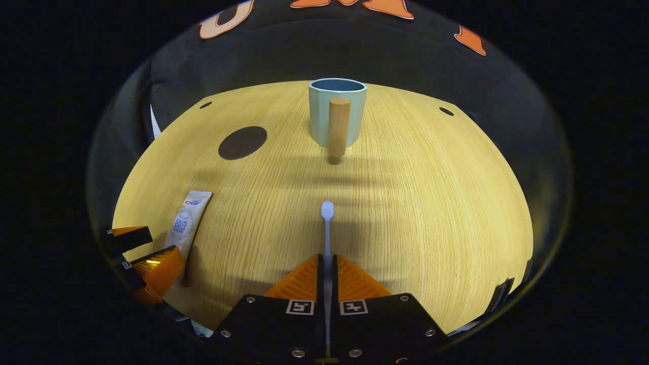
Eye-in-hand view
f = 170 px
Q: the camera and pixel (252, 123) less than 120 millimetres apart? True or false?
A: false
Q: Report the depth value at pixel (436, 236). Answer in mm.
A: 151
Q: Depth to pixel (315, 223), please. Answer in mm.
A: 165
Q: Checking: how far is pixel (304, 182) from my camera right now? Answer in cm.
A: 19.5
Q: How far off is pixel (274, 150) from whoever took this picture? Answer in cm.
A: 22.9
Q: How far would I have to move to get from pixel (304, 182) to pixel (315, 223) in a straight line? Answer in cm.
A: 5.9
